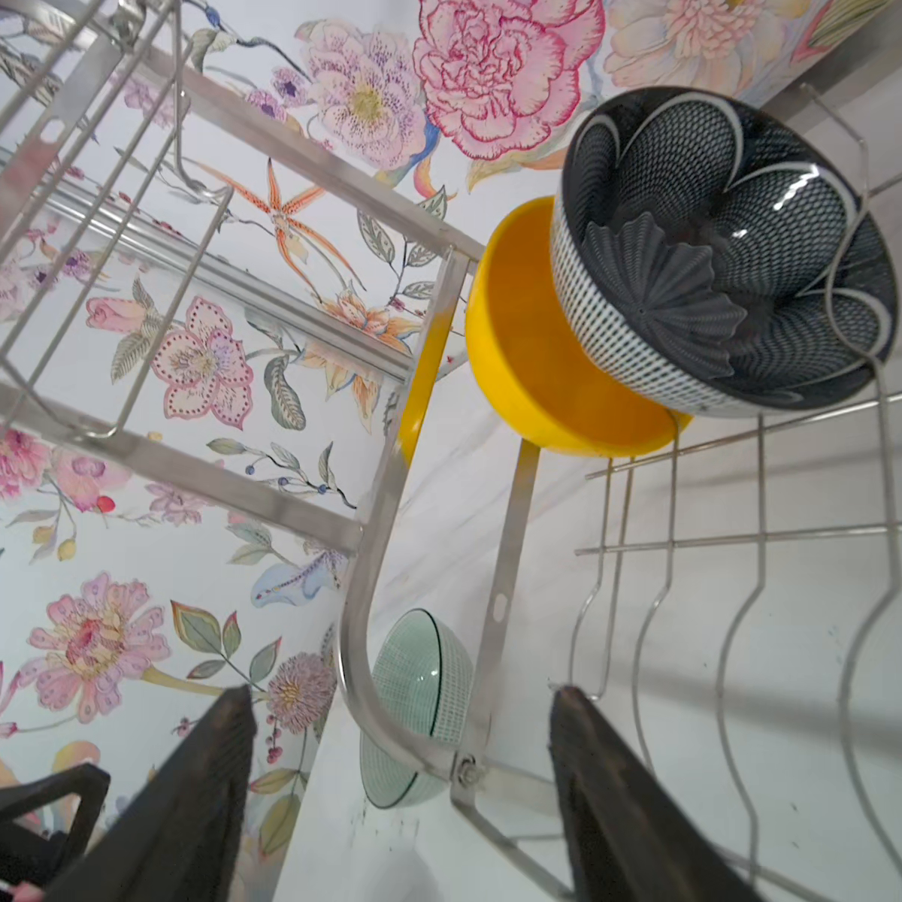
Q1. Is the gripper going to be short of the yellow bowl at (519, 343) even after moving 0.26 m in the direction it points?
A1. No.

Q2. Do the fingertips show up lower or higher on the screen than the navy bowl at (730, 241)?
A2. In the frame, the fingertips appear lower than the navy bowl at (730, 241).

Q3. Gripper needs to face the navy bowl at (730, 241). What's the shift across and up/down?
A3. The offset is 0.137 m right and 0.059 m up.

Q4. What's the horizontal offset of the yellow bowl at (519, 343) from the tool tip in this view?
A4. Just about 0.051 m right.

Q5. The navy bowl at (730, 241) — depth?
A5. Depth: 0.200 m.

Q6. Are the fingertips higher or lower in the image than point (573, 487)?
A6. In the image, the fingertips appear lower than point (573, 487).

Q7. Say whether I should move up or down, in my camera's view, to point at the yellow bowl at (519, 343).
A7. Up from the camera's view.

